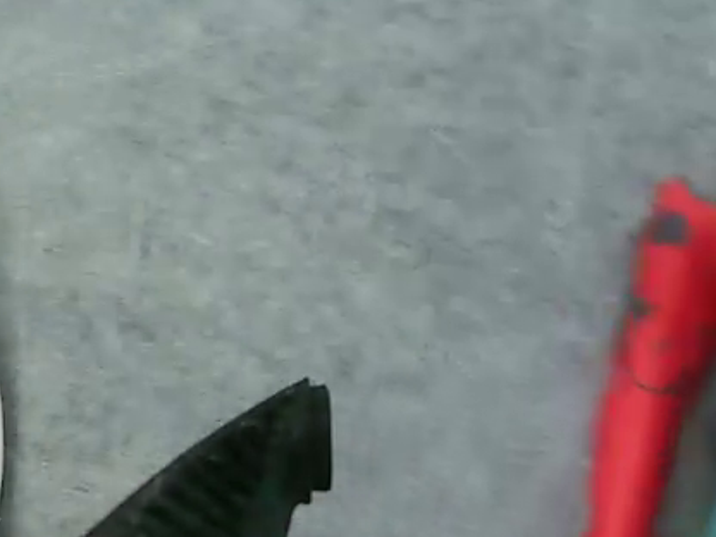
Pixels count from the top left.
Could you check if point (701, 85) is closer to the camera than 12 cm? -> nope
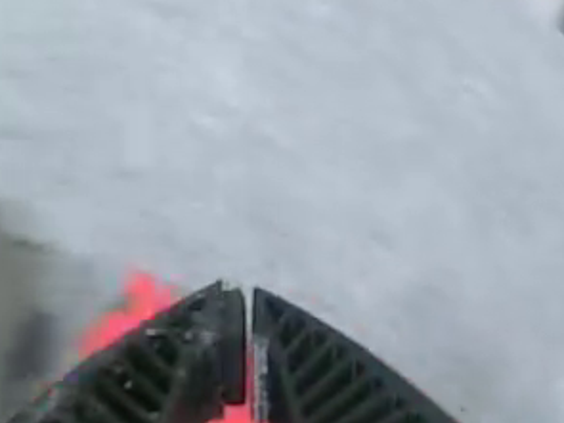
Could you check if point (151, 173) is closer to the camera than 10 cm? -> nope
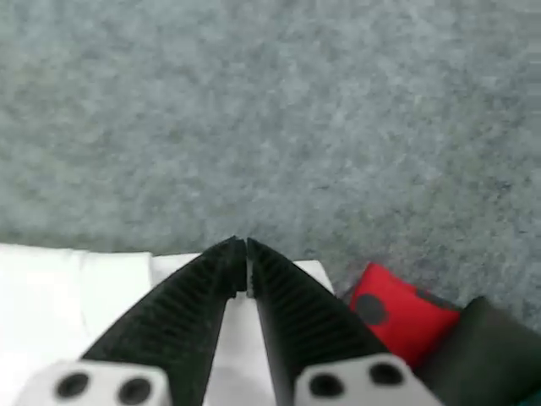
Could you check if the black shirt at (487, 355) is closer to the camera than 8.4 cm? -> nope
